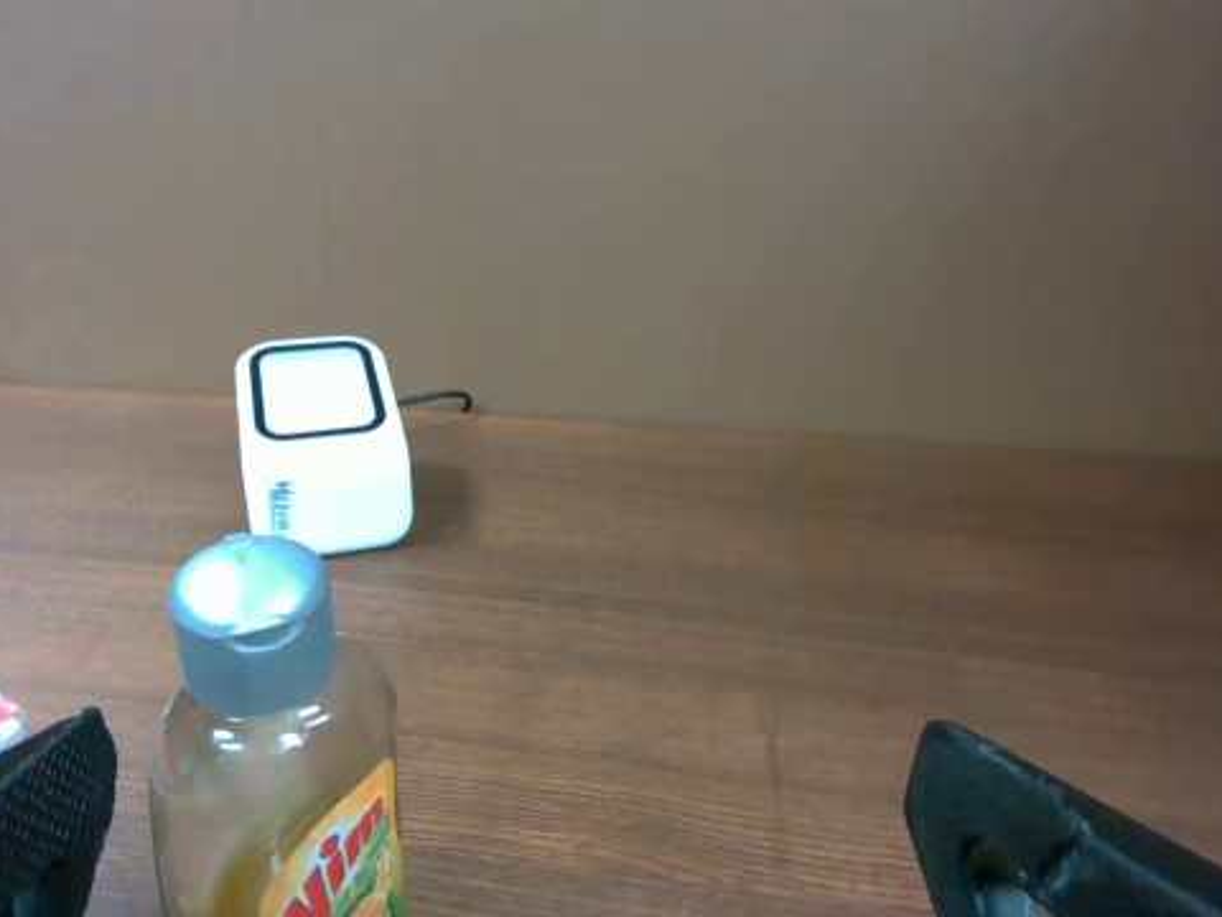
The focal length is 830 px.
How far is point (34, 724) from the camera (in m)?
0.344
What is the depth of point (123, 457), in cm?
56.5
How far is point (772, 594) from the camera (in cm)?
43.3
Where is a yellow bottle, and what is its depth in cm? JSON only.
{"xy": [273, 775], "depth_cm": 16.2}
